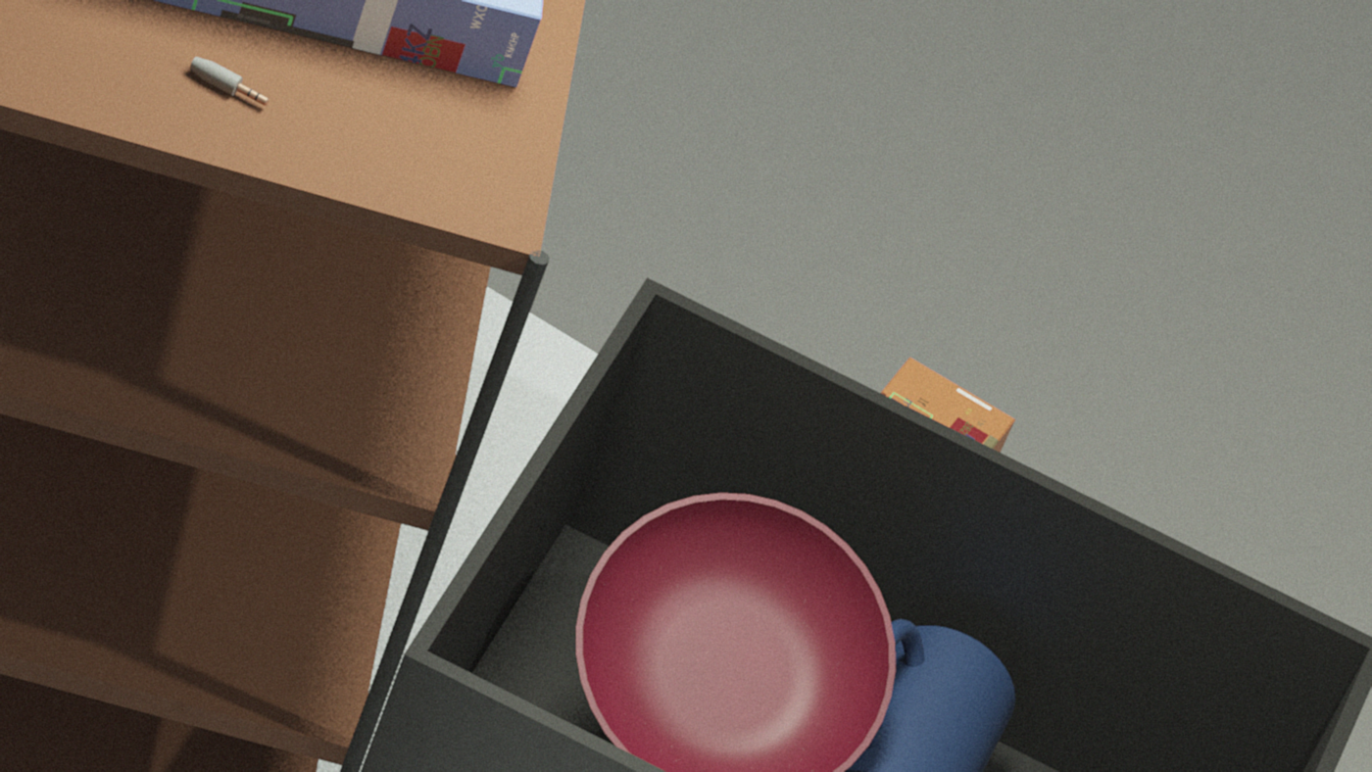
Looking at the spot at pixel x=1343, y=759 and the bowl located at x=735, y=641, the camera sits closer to the bowl located at x=735, y=641.
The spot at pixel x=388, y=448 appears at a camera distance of 2.42 m.
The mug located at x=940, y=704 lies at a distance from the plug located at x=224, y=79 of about 0.61 m.
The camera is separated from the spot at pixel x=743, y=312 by 4.40 m.
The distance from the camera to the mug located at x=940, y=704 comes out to 2.76 m.
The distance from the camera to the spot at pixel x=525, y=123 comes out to 2.36 m.
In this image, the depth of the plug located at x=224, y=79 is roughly 2.31 m.
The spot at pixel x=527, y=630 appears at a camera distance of 2.82 m.
